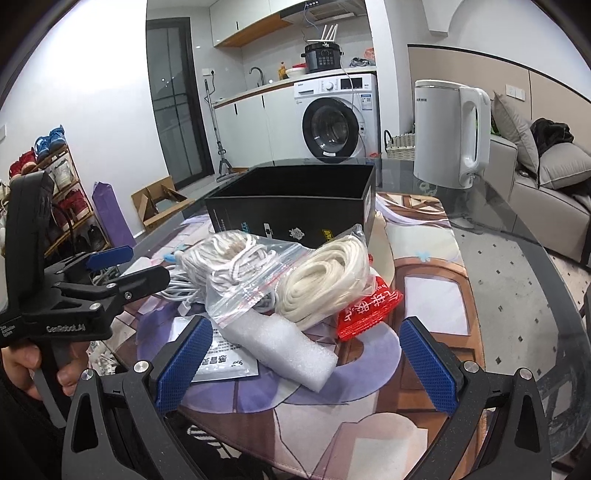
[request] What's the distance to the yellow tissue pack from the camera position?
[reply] I can't see the yellow tissue pack here.
[request] Give a pixel on a white foam block, and its distance along the optical axis in inches.
[reply] 288,347, 4.8 inches
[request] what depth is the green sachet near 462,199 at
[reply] I can't tell, because I don't see any green sachet.
[request] Can the camera see the printed mat right now? (yes/no)
[reply] Yes.
[request] how far is it the red packet near 369,310 to pixel 479,149
[reply] Close to 14.9 inches.
[request] Point to an open black box, then give the depth in inches.
[reply] 295,206, 7.9 inches
